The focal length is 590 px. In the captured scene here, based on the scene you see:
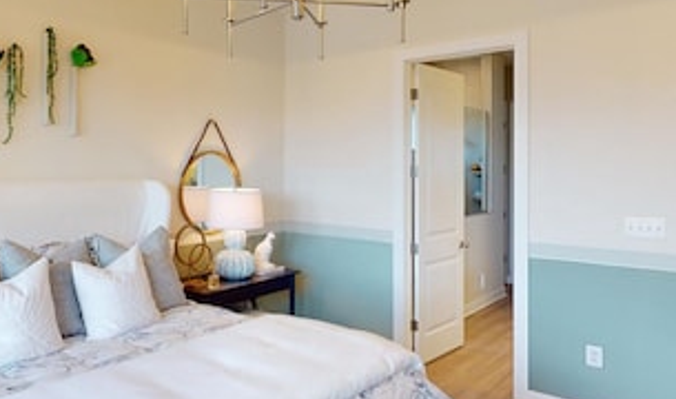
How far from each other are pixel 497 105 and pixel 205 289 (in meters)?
4.19

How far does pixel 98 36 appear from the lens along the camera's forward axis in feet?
10.7

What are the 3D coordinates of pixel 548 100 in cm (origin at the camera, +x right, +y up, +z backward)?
(120, 59, -364)

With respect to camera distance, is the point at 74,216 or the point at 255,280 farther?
the point at 255,280

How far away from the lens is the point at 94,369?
2069mm

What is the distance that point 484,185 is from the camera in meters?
6.19

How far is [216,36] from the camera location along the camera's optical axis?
4.02 metres

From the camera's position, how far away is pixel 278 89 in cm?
460

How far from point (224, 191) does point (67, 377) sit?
1.85 metres

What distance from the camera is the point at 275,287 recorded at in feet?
12.8

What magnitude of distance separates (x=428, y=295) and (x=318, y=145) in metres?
1.37

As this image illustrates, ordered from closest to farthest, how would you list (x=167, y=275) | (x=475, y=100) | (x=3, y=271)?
1. (x=3, y=271)
2. (x=167, y=275)
3. (x=475, y=100)

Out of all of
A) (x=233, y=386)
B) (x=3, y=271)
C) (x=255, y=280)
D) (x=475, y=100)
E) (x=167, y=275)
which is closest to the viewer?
(x=233, y=386)

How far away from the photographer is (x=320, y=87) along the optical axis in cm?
451

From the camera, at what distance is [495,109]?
21.1 feet

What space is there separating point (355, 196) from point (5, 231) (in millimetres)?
2404

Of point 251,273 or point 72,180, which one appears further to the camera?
point 251,273

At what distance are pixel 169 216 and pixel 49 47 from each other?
3.99ft

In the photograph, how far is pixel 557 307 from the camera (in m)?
3.68

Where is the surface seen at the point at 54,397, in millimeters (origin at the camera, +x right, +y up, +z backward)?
(-857, -593, -1700)

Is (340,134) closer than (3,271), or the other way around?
(3,271)

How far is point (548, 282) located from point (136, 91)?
273 cm

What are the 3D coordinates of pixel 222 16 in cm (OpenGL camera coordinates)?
(-84, 131, -408)
